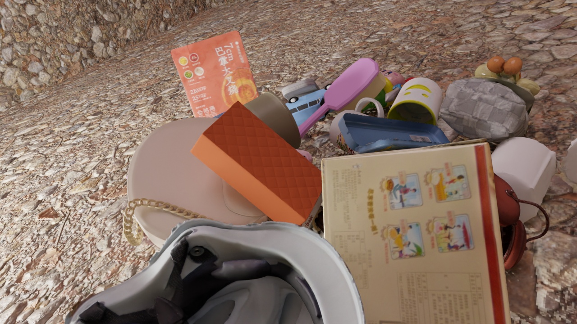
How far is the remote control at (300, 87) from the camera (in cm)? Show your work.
Opposite edges: (282, 95), (316, 82)
Physical size parallel to the image plane ~ 8.2 cm
Size in the image = sqrt((316 - 282)**2 + (95 - 82)**2) = 36 px
Focal length ~ 410 px
Distance = focal length * physical size / size in the image = 410 * 8.2 / 36 = 93.4 cm
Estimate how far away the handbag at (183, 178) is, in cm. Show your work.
Opposite edges: (123, 218), (266, 218)
Physical size parallel to the image plane ~ 21.6 cm
Size in the image = 266 - 123 = 143 px
Distance = focal length * physical size / size in the image = 410 * 21.6 / 143 = 61.9 cm
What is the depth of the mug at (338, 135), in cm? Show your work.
Opposite edges: (375, 99), (336, 146)
Physical size parallel to the image plane ~ 10.8 cm
Size in the image = sqrt((375 - 336)**2 + (146 - 99)**2) = 61 px
Distance = focal length * physical size / size in the image = 410 * 10.8 / 61 = 72.6 cm
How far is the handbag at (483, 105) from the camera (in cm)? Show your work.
Opposite edges: (443, 100), (534, 99)
Physical size parallel to the image plane ~ 13.2 cm
Size in the image = sqrt((534 - 443)**2 + (100 - 99)**2) = 91 px
Distance = focal length * physical size / size in the image = 410 * 13.2 / 91 = 59.5 cm
